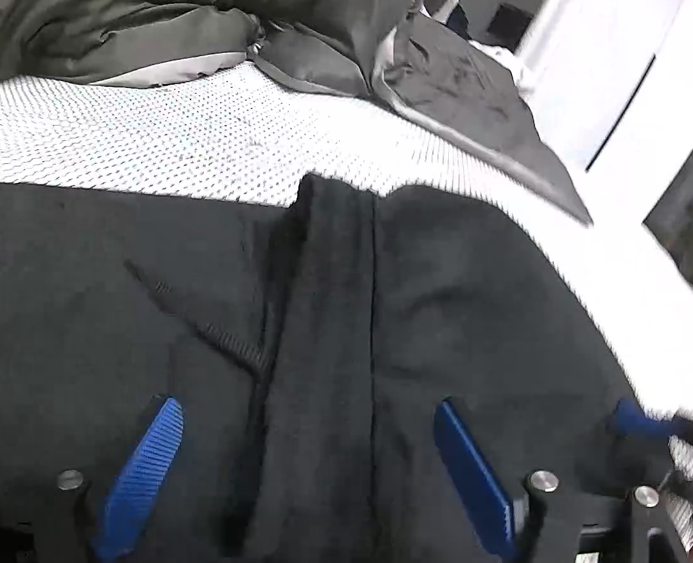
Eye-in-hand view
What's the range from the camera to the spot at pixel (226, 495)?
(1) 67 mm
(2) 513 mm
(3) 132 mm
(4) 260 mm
(3) 132 mm
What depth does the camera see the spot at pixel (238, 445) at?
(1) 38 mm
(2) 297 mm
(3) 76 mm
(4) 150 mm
(4) 150 mm
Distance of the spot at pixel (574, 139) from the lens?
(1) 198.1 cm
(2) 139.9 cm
(1) 198.1 cm
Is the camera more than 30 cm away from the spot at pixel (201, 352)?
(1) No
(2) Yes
(1) No
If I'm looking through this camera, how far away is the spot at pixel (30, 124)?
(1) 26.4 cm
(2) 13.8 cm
(1) 26.4 cm
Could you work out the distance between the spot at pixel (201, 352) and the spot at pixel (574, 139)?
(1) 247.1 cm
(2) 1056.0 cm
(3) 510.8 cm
(1) 247.1 cm
